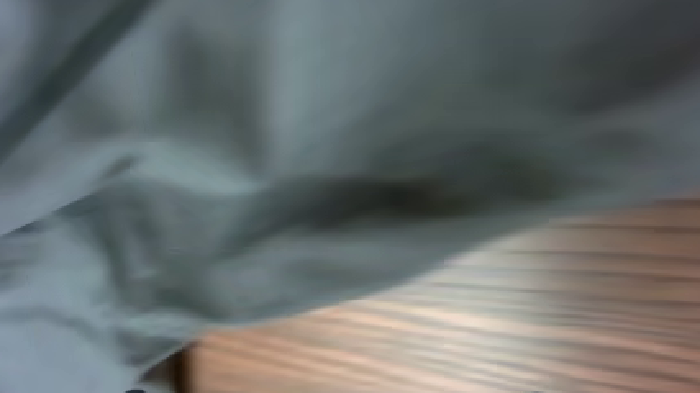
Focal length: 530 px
Find the depth of pixel (336, 20). [millimeters]

Estimated at 167 millimetres.

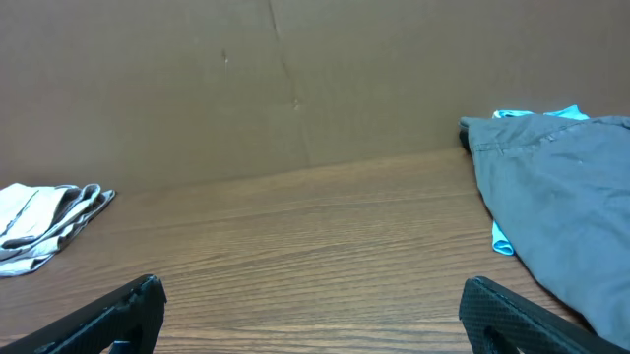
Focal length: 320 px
Find the depth of pixel (299, 240). [millimeters]

Estimated at 436 millimetres.

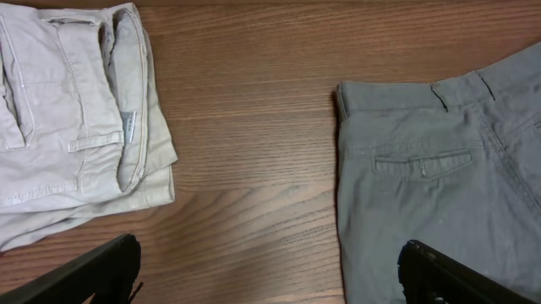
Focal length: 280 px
Find the depth of pixel (303, 35). [millimeters]

Estimated at 378 millimetres.

